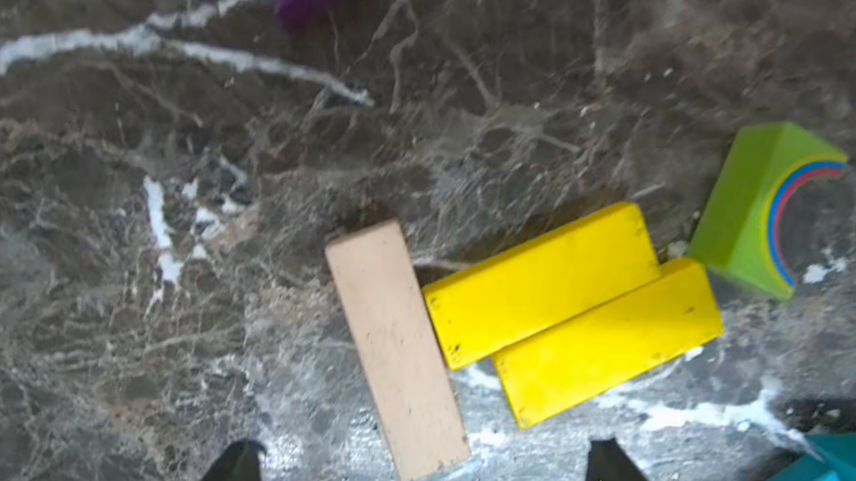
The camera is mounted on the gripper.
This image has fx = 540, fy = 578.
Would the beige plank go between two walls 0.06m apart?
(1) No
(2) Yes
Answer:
2
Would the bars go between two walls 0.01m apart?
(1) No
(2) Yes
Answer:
1
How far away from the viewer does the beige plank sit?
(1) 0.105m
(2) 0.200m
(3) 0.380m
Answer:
2
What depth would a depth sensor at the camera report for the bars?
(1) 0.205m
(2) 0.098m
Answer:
1
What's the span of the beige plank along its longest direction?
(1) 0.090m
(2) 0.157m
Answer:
1
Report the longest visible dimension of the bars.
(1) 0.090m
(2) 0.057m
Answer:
1
